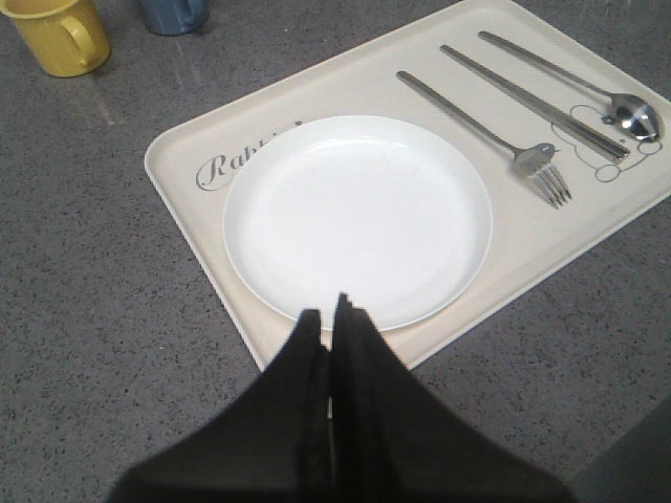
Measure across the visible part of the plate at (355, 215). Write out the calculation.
Actual size ≈ 18.3 cm
Opposite edges: (223, 214), (491, 229)
Size in pixels = √((491 − 223)² + (229 − 214)²) = 268 px
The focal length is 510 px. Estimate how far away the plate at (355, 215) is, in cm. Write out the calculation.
Depth = focal length × actual size / size in pixels = 510 × 18.3 / 268 = 34.8 cm
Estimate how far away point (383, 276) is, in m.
0.341
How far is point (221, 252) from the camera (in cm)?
36.0
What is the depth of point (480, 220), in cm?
35.3
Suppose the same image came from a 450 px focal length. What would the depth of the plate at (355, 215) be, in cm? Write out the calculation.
Depth = focal length × actual size / size in pixels = 450 × 18.3 / 268 = 30.7 cm
